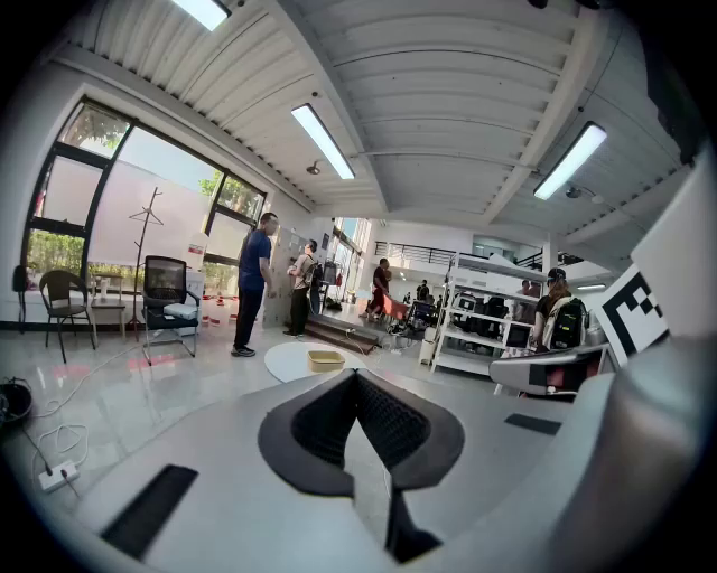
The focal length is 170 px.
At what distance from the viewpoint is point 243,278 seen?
161.4 cm

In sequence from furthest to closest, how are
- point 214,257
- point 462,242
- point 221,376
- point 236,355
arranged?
point 462,242
point 214,257
point 236,355
point 221,376

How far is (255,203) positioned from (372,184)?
225.2 centimetres

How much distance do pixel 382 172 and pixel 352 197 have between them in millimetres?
1108

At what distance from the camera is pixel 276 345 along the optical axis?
2.216 m

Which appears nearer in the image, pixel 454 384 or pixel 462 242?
pixel 454 384

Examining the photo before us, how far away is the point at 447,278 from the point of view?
286.3 centimetres

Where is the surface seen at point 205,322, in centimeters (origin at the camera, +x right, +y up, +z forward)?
(-206.2, -45.4, 185.7)

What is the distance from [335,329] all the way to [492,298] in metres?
3.030

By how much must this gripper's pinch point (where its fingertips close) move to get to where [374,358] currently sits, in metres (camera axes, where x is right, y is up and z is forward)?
(0.305, -1.034, 2.429)

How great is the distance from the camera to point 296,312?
2685 millimetres

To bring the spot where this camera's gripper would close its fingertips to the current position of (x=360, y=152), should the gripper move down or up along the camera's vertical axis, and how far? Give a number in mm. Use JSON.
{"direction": "up", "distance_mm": 1718}

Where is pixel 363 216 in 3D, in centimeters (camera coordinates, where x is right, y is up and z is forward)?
(18.6, 160.3, 347.6)

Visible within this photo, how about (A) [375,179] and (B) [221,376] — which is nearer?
(B) [221,376]

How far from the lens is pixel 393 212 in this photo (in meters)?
3.169

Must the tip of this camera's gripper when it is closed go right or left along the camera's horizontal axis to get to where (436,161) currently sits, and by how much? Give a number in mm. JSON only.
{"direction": "right", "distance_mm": 1053}

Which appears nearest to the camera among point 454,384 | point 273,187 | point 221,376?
point 221,376

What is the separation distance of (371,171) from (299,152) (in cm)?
114.8

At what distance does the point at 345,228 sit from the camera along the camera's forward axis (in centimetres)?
550.4

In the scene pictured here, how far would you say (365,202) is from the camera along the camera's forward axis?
3.351 meters

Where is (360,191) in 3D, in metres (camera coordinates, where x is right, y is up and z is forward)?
(0.101, 1.898, 2.972)

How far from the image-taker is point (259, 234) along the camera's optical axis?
165.9 centimetres

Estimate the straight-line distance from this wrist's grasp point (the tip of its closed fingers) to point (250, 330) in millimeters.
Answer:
2040

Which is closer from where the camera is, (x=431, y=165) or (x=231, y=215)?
(x=431, y=165)

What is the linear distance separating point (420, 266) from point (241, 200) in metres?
5.434

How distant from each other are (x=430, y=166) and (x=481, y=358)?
3.262 metres

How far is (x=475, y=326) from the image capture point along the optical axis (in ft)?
9.718
